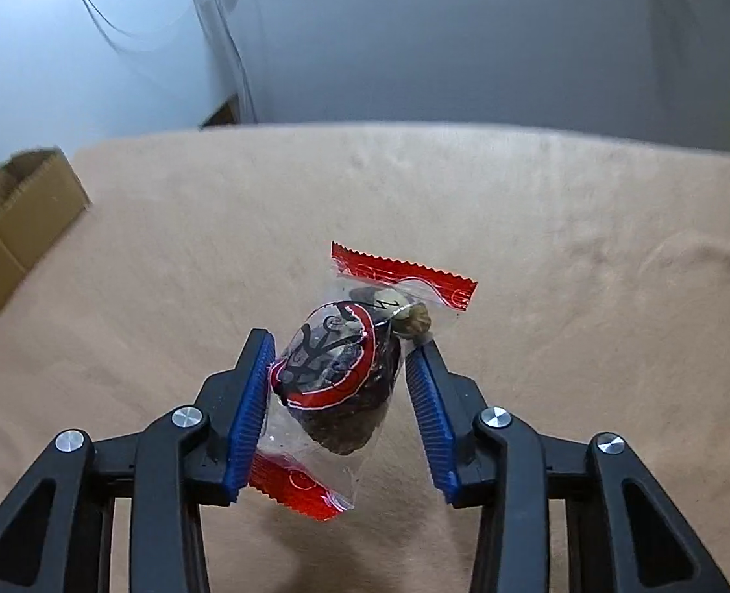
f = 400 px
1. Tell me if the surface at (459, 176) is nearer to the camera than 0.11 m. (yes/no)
No.
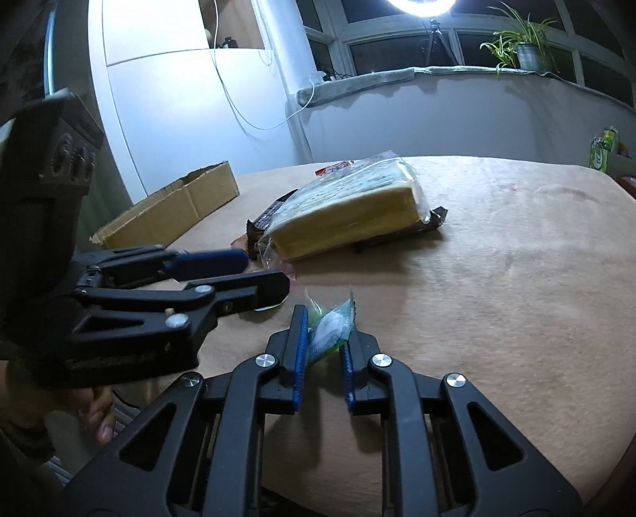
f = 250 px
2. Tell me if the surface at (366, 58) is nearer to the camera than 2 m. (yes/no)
Yes.
